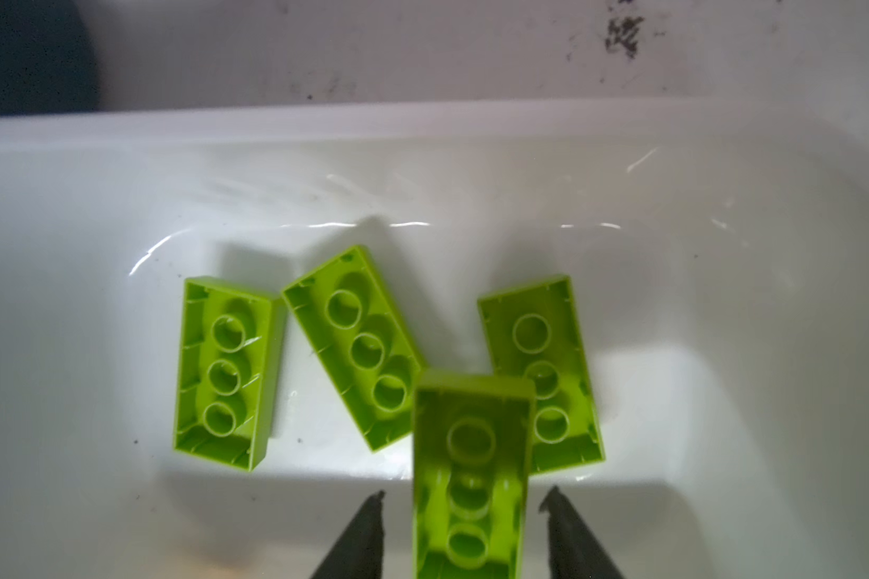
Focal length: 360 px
1. For the green brick at (529, 317), the stationary target, which direction must the white tub at (105, 533) be moved horizontally in the image?
right
2. In the wrist camera image, does the green lego at (235, 319) need to be moved right or left to be at the green brick at (529, 317)?
right
3. Tell me whether the white tub at (105, 533) needs to go down or up in the image to reach the green lego at (235, 319).
up
